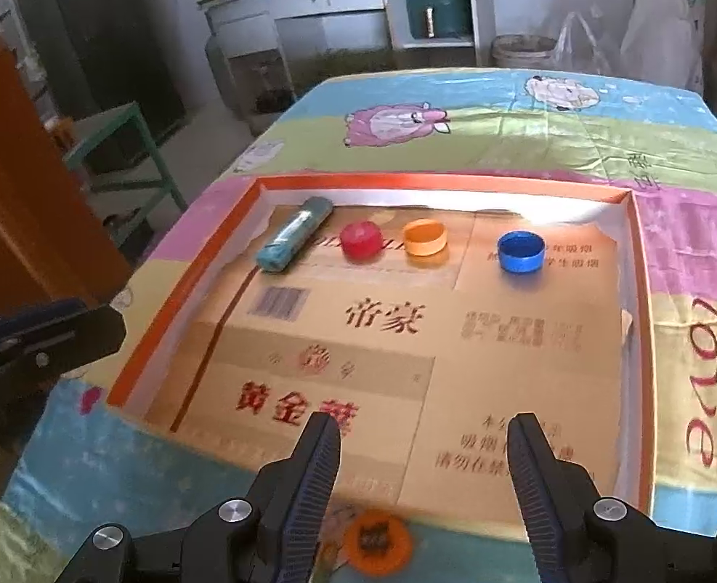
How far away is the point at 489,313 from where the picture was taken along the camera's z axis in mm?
251

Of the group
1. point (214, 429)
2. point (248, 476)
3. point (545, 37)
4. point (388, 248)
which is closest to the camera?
point (248, 476)

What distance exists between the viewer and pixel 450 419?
8.57 inches

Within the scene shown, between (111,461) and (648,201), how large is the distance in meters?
0.437

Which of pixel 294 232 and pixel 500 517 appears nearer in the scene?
pixel 500 517

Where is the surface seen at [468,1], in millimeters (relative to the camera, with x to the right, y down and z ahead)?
(366, -1084, 1383)

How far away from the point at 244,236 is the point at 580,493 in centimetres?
33.2

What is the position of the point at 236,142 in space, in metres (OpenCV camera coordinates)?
(-0.637, -0.750, 2.148)

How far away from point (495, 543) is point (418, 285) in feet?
0.528

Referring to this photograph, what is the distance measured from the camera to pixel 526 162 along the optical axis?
1.179 ft

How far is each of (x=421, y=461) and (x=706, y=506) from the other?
0.480ft

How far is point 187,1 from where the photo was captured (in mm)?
2158

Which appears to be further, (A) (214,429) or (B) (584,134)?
(B) (584,134)

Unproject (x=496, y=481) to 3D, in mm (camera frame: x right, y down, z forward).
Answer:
(63, 90, 191)

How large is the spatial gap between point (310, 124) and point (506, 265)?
34.4 cm

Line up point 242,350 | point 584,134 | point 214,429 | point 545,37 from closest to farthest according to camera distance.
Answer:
1. point 214,429
2. point 242,350
3. point 584,134
4. point 545,37

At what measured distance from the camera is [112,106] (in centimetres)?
212.3

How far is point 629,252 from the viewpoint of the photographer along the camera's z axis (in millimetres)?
243

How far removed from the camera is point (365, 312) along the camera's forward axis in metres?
0.275

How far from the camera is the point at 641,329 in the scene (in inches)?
7.86

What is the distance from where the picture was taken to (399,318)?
265 millimetres

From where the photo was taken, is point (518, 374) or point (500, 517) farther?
point (518, 374)

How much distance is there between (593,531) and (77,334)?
16.6 centimetres
